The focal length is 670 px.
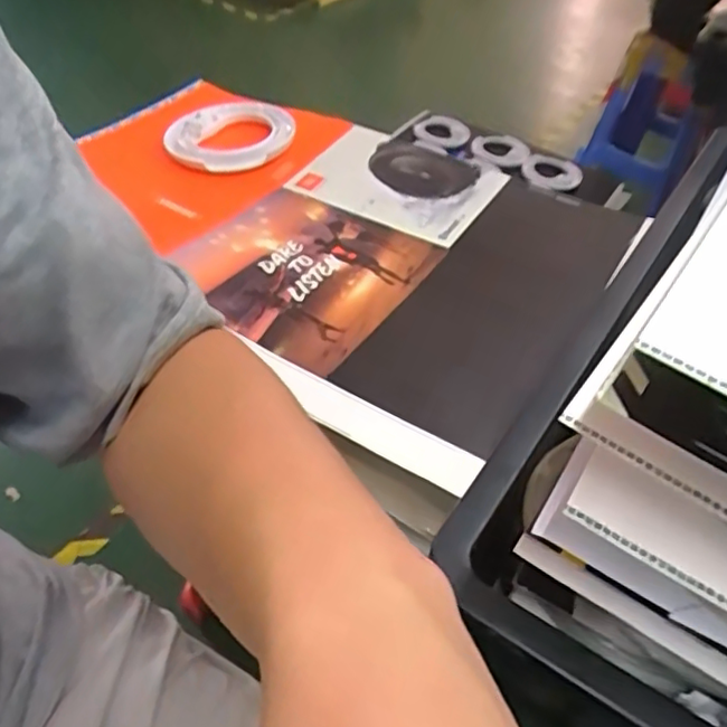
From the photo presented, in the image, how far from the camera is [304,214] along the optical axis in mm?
618

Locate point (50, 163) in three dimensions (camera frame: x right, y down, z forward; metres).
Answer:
(-0.116, -0.074, 0.247)

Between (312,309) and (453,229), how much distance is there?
0.547 ft

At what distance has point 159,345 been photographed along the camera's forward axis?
0.964ft

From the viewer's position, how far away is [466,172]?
644 millimetres

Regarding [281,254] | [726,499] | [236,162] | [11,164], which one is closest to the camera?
[726,499]

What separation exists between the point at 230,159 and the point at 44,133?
1.385 feet

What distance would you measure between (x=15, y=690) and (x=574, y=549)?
345 mm

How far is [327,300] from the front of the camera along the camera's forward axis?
525 millimetres

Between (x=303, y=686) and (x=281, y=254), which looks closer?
(x=303, y=686)

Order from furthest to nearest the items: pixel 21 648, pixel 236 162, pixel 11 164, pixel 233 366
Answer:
pixel 236 162, pixel 21 648, pixel 233 366, pixel 11 164

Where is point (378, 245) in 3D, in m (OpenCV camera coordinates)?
(0.013, -0.103, 0.582)

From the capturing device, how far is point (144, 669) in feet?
1.446

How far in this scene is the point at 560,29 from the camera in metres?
2.335

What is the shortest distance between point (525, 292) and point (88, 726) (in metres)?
0.423

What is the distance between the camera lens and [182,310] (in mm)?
309

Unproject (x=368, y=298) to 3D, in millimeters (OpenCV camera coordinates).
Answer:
(4, -53, 537)

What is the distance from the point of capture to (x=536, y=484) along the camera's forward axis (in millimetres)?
305

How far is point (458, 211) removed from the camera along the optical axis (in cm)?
60.9

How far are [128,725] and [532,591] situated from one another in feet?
0.938

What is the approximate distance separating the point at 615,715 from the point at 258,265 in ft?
1.370

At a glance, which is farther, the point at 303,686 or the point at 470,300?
the point at 470,300

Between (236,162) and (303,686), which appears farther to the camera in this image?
(236,162)
